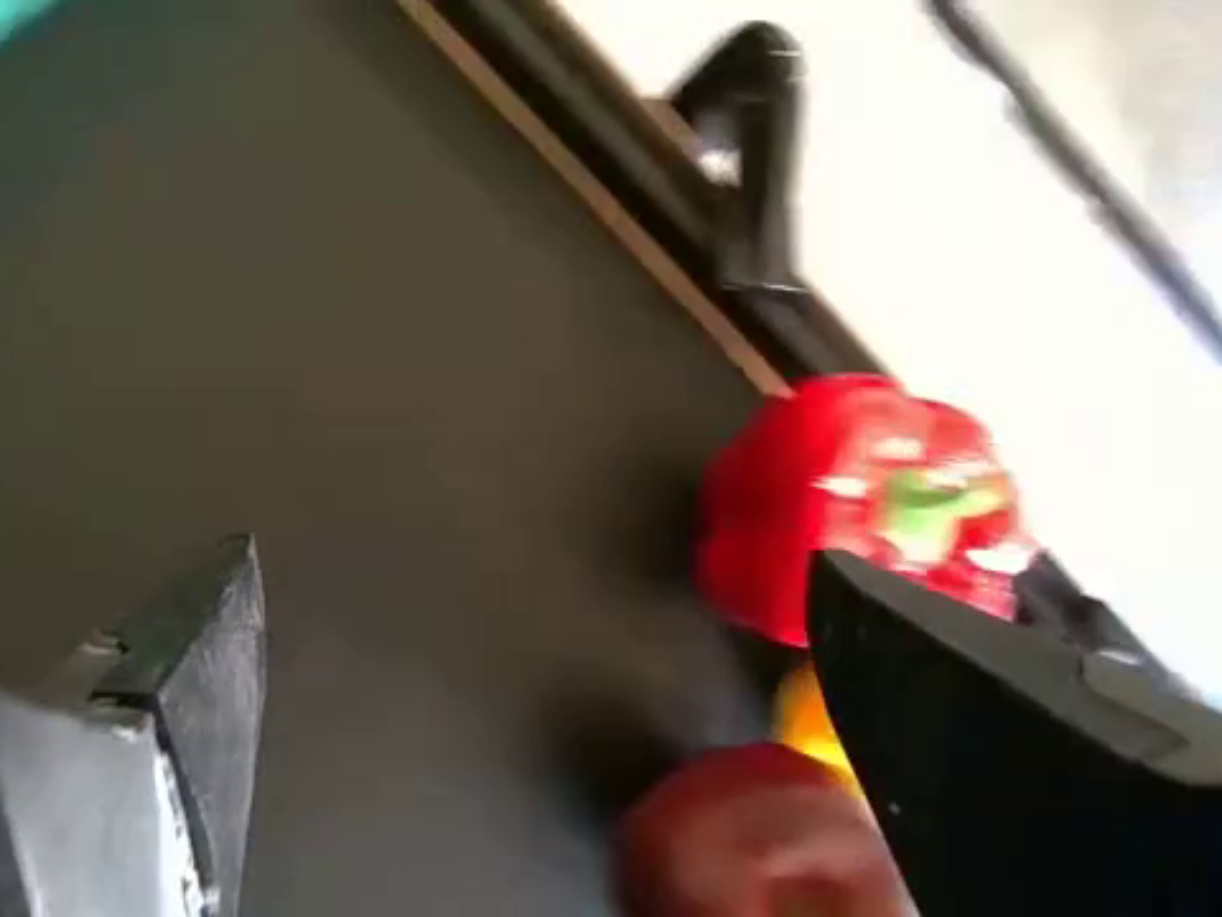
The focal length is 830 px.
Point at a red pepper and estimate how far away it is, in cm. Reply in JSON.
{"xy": [861, 500], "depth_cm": 19.7}
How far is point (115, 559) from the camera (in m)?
0.22
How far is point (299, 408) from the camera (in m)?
0.23
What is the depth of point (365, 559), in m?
0.24
